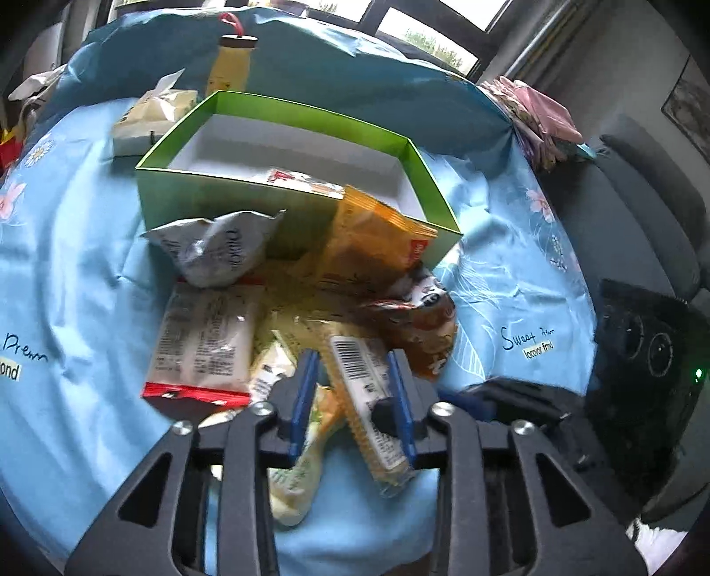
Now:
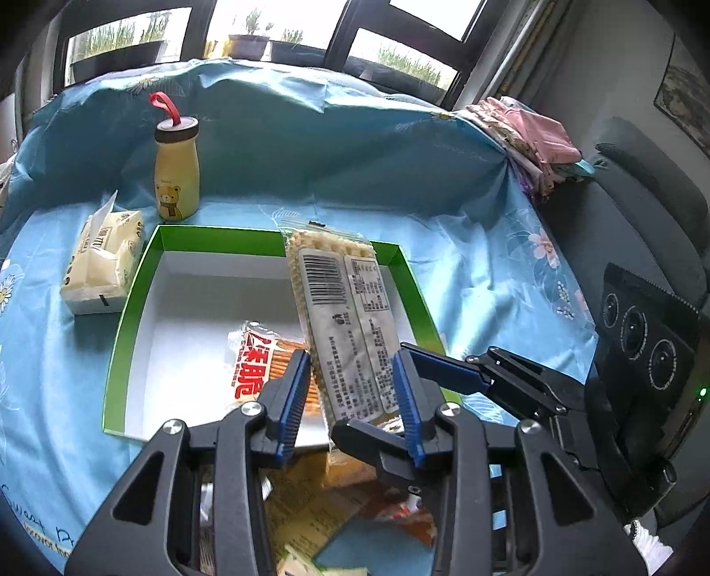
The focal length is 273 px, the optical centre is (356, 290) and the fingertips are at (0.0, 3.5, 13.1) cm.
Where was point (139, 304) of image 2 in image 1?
[184, 135]
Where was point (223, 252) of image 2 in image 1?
[267, 120]
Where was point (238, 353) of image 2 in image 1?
[266, 180]
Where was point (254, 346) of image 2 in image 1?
[280, 177]
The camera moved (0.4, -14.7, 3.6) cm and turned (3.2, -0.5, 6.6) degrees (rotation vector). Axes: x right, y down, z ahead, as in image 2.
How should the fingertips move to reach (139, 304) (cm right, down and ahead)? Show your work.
Same point in image 1: (184, 135)
Lens distortion: too large to triangulate
Estimated depth ~ 18.2 cm
Right of the camera ~ -19.0 cm
Down from the camera ~ 1.3 cm
Offset = (right, down, depth) - fingertips = (-19.0, 1.3, 18.2) - (0.0, 3.5, 13.1) = (-19.0, -2.2, 5.1) cm
Between the fingers? no
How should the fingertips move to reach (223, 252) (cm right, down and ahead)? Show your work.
Same point in image 1: (267, 120)
Lens distortion: too large to triangulate
Estimated depth ~ 26.2 cm
Right of the camera ~ -14.1 cm
Down from the camera ~ -4.0 cm
Offset = (right, down, depth) - fingertips = (-14.1, -4.0, 26.2) - (0.0, 3.5, 13.1) = (-14.1, -7.5, 13.1) cm
Between the fingers? no
